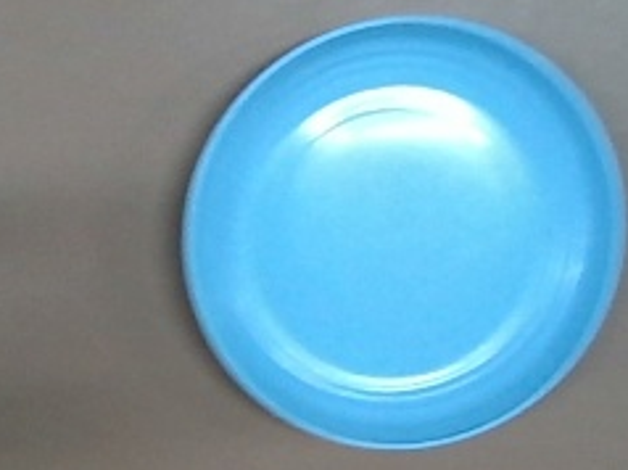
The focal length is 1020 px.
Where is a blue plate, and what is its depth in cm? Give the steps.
Location: (402, 212)
Edge pixels: (183, 233), (624, 233)
Size in pixels = 624 − 183 = 441 px
Real size ≈ 20.0 cm
Distance = focal length × real size ÷ size in pixels = 1020 × 20.0 ÷ 441 = 46.3 cm
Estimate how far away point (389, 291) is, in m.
0.483
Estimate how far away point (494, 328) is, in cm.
48.5
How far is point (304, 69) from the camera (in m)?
0.455
